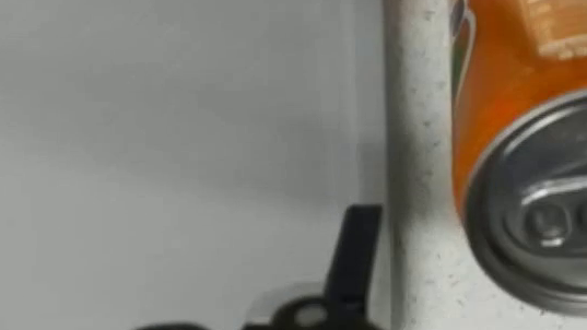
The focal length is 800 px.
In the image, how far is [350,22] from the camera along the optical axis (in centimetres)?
22.6

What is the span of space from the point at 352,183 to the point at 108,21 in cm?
8.9

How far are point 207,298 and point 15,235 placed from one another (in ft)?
0.222

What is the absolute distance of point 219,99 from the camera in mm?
256

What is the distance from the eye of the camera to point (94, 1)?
0.796 ft

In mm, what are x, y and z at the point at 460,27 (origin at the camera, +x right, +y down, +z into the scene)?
(39, -32, 182)

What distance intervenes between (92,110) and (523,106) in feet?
0.545

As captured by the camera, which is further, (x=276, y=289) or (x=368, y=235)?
(x=276, y=289)

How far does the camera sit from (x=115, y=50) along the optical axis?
25.1 cm

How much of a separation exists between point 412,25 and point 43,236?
0.150 metres

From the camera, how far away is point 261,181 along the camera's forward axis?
272 millimetres

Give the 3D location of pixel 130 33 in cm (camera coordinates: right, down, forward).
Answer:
(-4.6, -3.9, 24.7)

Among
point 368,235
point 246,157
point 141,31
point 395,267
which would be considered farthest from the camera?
point 395,267

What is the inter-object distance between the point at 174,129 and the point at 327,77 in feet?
0.174

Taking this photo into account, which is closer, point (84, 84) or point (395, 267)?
point (84, 84)

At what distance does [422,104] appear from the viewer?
249mm

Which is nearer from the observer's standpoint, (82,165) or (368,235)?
(368,235)

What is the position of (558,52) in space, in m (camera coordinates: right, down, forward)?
(0.047, -0.020, 0.136)

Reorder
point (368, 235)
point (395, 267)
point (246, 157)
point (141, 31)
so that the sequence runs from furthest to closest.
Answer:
point (395, 267) → point (246, 157) → point (141, 31) → point (368, 235)

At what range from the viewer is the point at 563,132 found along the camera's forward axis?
0.132 meters

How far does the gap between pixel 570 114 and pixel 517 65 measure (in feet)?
0.052

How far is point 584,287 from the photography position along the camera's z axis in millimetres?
148

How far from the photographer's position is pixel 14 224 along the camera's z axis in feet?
0.970
